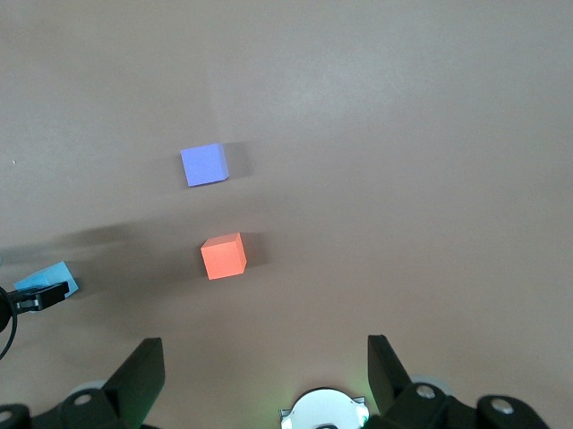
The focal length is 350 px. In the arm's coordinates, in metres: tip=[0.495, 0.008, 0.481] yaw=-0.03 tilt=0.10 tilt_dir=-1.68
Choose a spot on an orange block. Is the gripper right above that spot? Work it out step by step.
Orange block: at (224, 252)
Where the gripper would land: (282, 193)
Gap right in the picture ≈ -0.099 m
Gap up in the picture ≈ -0.093 m
Picture right, in the arm's axes = (cos(yaw), sin(yaw)) = (cos(-0.03), sin(-0.03)) = (1.000, -0.030)
Picture up, in the arm's axes = (-sin(yaw), cos(yaw)) = (0.030, 1.000)
Move = gap right × picture right + gap up × picture up = -0.099 × (1.000, -0.030) + (-0.093) × (0.030, 1.000) = (-0.102, -0.090) m
Target = tip + move = (0.495, 0.008) + (-0.102, -0.090) = (0.393, -0.082) m
Length of the move = √((-0.102)² + (-0.090)²) = 0.136 m
Lined up (within 0.02 m)? 0.136 ≥ 0.02, so no
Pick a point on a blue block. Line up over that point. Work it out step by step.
Blue block: at (203, 161)
Where the gripper would land: (282, 193)
Gap right in the picture ≈ -0.125 m
Gap up in the picture ≈ 0.063 m
Picture right, in the arm's axes = (cos(yaw), sin(yaw)) = (cos(-0.03), sin(-0.03)) = (1.000, -0.030)
Picture up, in the arm's axes = (-sin(yaw), cos(yaw)) = (0.030, 1.000)
Move = gap right × picture right + gap up × picture up = -0.125 × (1.000, -0.030) + 0.063 × (0.030, 1.000) = (-0.123, 0.067) m
Target = tip + move = (0.495, 0.008) + (-0.123, 0.067) = (0.372, 0.075) m
Length of the move = √((-0.123)² + 0.067²) = 0.140 m
Lined up already (within 0.02 m)? 0.140 ≥ 0.02, so no
